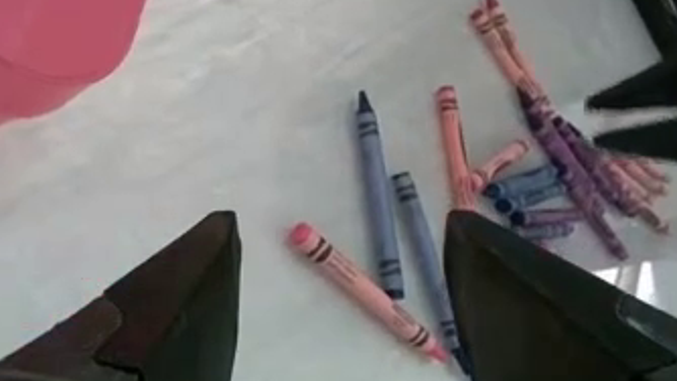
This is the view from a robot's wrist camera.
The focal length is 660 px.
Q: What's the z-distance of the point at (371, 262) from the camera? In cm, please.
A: 28.2
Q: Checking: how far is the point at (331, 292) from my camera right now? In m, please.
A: 0.258
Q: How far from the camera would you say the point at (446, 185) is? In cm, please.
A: 34.2
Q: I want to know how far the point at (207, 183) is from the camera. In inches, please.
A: 8.9
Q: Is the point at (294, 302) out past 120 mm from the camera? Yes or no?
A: Yes
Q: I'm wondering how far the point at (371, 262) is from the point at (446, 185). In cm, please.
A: 8.0
